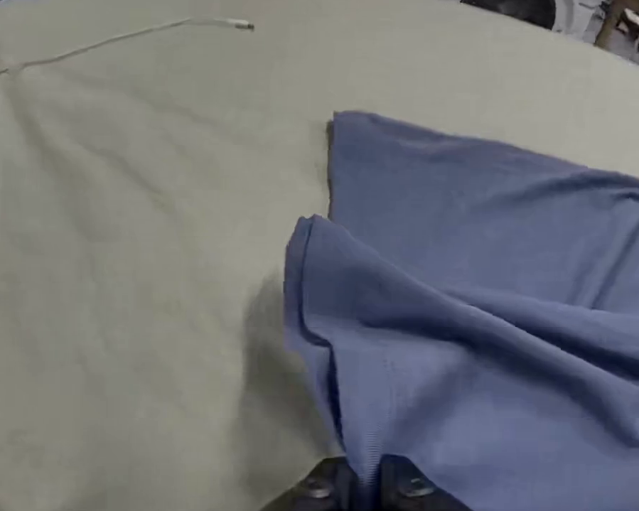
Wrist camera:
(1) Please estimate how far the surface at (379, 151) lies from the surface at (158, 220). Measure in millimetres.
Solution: around 165mm
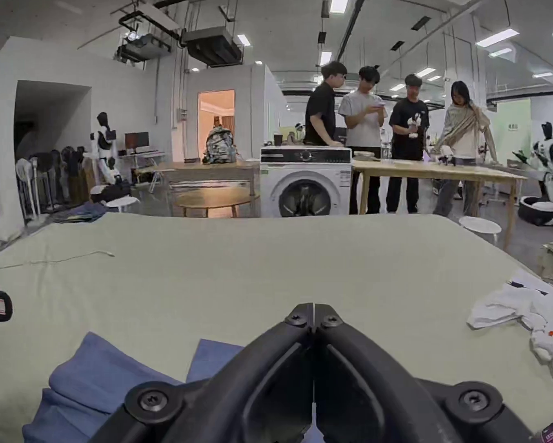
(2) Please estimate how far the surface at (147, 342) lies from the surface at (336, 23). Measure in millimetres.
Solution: around 8945mm
